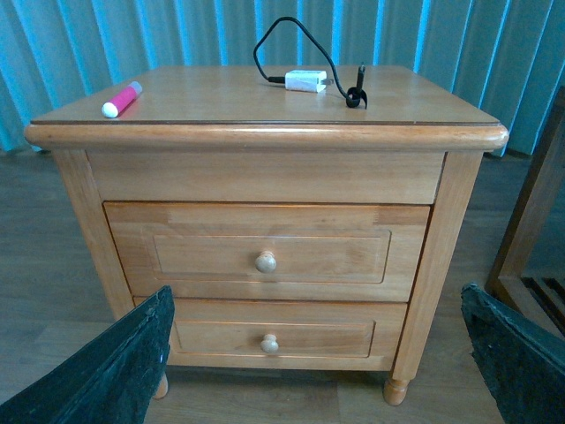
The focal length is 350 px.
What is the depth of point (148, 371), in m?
0.084
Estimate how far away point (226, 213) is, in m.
0.397
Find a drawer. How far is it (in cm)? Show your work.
Pixel: (265, 251)
Endpoints: (117, 249), (418, 254)
Size in pixels = √((418 − 117)² + (254 − 249)²) = 301 px
True size ≈ 36.7 cm
Distance from the camera = focal length × true size ÷ size in pixels = 350 × 36.7 ÷ 301 = 42.7 cm
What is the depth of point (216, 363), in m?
0.550
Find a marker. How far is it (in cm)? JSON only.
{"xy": [122, 99], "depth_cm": 38.3}
